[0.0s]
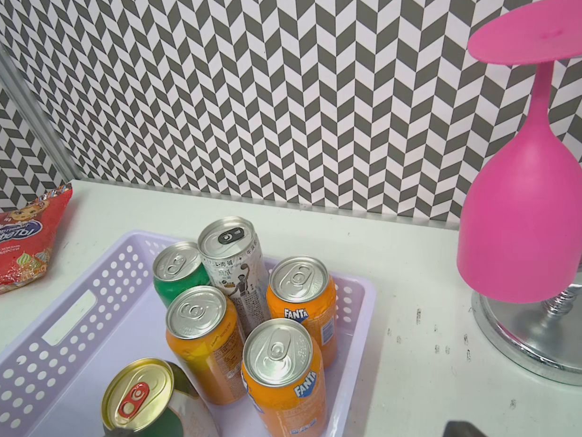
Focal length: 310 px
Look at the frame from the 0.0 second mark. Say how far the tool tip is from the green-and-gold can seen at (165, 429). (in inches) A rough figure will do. 7
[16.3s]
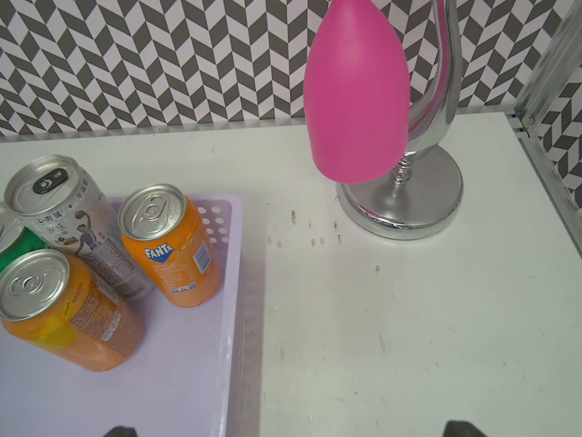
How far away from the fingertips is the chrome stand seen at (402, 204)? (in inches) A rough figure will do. 13
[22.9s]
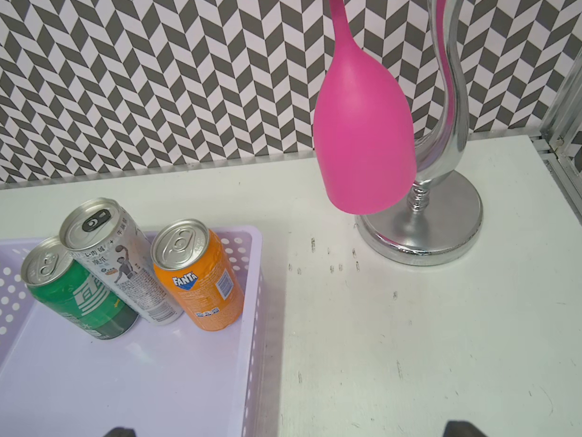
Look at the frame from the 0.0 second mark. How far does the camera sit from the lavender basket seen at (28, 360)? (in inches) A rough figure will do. 13
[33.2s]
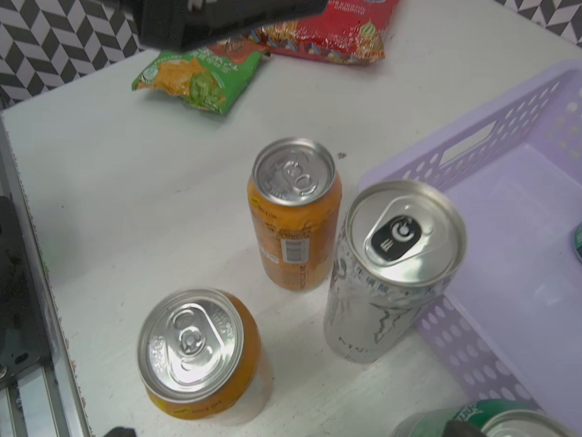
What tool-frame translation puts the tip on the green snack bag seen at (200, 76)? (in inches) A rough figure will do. 3 left, 4 up, 14 forward
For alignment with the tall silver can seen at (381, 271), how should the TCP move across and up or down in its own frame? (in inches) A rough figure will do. 2 right, 1 up
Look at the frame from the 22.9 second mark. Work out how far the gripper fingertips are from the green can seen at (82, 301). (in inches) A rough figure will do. 11
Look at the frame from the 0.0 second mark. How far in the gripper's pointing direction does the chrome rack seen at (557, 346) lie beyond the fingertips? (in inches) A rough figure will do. 7
